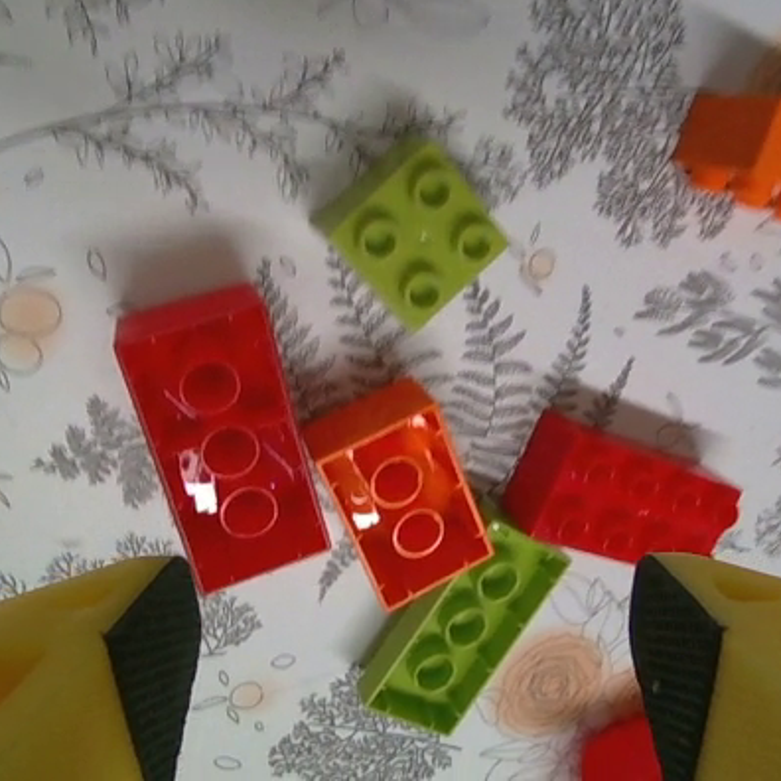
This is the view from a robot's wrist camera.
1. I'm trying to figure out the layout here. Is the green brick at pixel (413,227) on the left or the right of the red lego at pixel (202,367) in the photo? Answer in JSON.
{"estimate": "right"}
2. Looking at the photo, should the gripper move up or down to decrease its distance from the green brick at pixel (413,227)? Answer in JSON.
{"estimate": "up"}
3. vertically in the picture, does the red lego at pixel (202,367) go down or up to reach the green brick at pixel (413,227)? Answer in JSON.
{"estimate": "up"}
